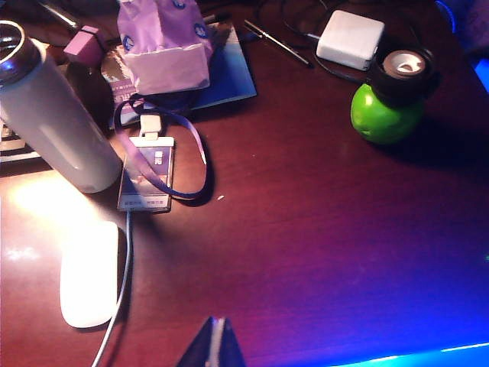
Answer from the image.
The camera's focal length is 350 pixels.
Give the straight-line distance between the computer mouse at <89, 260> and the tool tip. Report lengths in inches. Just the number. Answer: 12.9
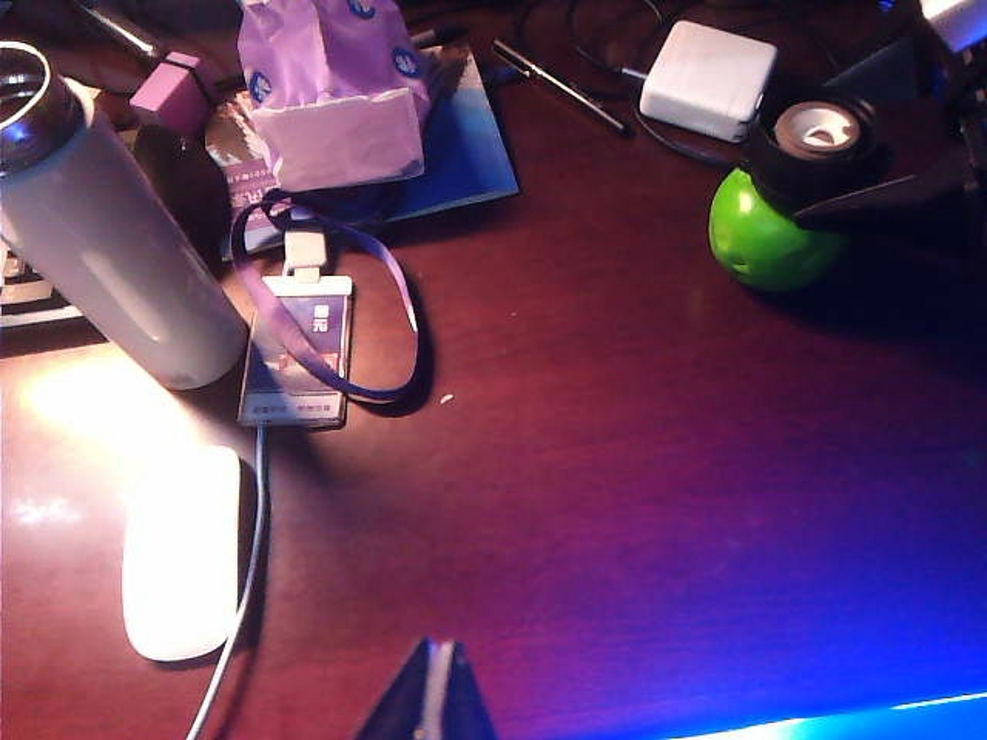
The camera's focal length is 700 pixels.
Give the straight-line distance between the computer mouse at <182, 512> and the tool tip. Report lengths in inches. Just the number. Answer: 13.0
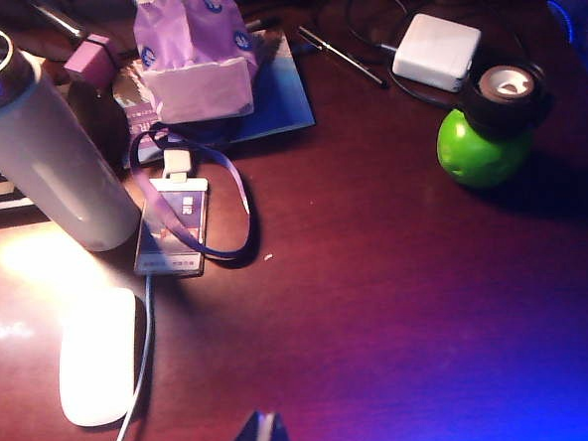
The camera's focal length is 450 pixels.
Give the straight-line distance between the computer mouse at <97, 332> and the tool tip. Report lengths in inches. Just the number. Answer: 13.0
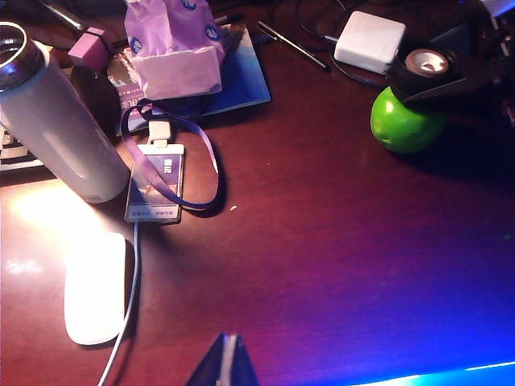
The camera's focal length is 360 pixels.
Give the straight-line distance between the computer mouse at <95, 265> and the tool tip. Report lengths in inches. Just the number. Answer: 13.1
